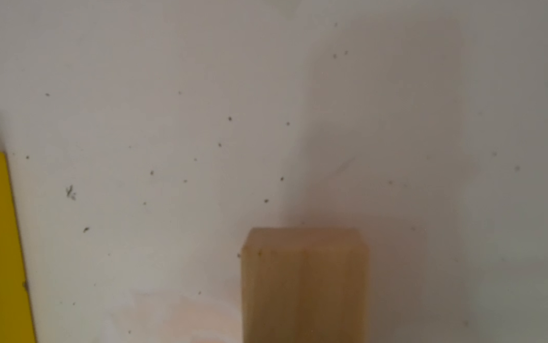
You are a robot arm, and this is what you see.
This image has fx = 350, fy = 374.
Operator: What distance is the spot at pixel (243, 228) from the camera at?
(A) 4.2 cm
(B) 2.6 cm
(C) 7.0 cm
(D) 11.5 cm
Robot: (D)
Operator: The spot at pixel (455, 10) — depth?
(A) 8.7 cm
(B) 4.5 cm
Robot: (A)
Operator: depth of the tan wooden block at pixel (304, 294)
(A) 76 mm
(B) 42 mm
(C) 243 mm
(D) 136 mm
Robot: (A)
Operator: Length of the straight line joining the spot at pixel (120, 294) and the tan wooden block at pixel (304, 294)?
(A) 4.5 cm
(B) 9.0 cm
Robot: (B)
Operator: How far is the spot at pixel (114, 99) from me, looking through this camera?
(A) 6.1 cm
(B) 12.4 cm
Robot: (B)
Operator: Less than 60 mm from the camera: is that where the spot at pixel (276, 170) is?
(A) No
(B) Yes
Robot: (A)
